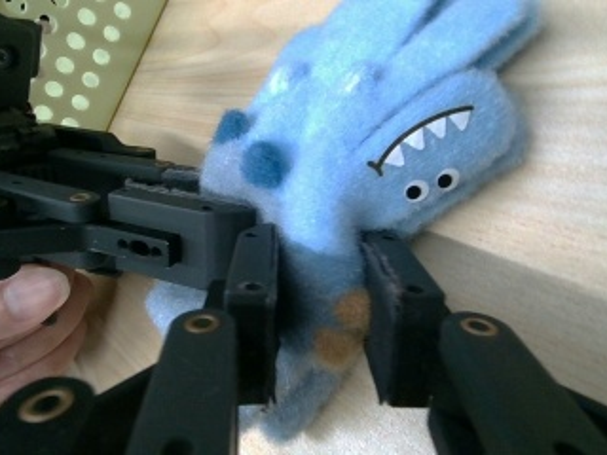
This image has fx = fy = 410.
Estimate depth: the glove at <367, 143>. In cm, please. I'd say 10.4 cm.
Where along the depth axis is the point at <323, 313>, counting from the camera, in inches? Looks like 3.9 in.
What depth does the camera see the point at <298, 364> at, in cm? Roughly 10.4 cm.
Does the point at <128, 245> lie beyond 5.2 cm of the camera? Yes
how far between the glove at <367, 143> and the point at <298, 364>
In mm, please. I'd say 58 mm.
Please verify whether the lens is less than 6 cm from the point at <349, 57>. No
